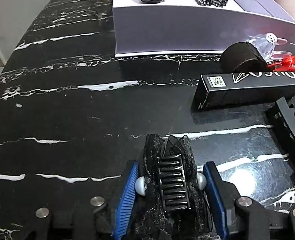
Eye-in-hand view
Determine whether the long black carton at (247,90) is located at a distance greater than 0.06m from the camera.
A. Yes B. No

A

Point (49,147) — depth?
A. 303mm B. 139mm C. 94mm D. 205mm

B

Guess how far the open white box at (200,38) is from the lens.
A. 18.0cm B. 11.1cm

A

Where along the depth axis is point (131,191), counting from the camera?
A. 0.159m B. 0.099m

B

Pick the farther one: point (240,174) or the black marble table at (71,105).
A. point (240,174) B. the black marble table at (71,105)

B

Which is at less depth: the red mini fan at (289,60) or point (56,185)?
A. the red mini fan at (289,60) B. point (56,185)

B

